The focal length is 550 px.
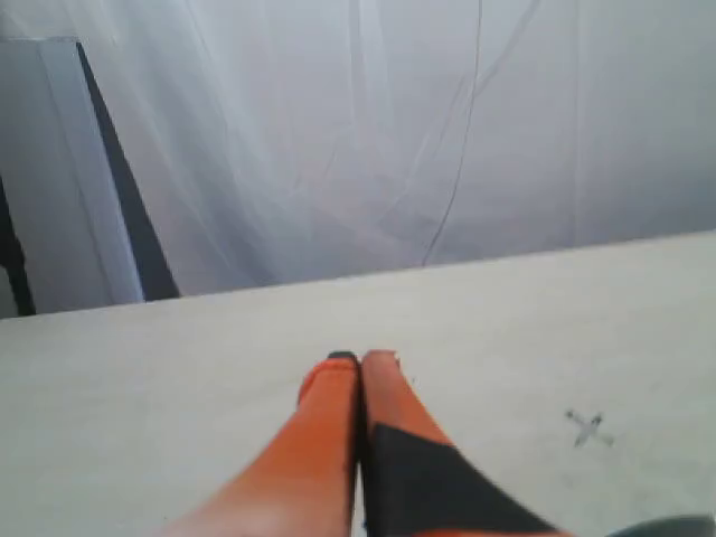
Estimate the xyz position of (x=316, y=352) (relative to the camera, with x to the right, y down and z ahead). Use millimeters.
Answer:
(-41, 111, 560)

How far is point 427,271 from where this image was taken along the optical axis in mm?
724

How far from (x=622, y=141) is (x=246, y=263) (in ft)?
1.942

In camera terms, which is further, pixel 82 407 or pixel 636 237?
pixel 636 237

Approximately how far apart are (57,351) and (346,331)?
0.321m

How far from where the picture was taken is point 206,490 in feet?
1.319

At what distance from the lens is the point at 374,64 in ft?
2.483

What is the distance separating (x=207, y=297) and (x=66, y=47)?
1.549ft

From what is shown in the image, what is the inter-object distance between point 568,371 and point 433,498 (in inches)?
18.45

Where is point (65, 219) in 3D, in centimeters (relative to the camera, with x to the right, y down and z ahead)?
(-53.5, -4.4, 102.3)

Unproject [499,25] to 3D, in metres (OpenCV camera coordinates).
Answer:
(0.190, -0.290, 0.736)

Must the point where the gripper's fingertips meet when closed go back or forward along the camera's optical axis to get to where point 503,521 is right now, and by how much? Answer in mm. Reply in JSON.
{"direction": "back", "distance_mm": 58}

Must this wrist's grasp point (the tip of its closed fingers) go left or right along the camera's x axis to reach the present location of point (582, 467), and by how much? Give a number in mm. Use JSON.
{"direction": "right", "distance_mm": 156}

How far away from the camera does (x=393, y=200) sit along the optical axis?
836 millimetres

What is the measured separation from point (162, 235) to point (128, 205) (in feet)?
0.565

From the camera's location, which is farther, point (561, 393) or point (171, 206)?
point (171, 206)

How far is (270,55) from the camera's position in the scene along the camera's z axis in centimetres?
75.2

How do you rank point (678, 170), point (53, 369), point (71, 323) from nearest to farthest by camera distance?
point (53, 369) < point (71, 323) < point (678, 170)

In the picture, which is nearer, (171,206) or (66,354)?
(66,354)

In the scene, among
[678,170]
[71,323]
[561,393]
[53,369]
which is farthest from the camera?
[678,170]

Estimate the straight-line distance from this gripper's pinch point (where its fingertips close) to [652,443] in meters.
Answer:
0.372

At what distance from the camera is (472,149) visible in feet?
2.641

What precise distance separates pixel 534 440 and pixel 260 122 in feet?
1.846

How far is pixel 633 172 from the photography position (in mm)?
814

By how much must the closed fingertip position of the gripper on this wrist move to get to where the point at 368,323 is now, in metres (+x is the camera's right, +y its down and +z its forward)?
(0.012, 0.057, 0.486)

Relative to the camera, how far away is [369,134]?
0.797 meters

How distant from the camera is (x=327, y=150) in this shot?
0.805 meters
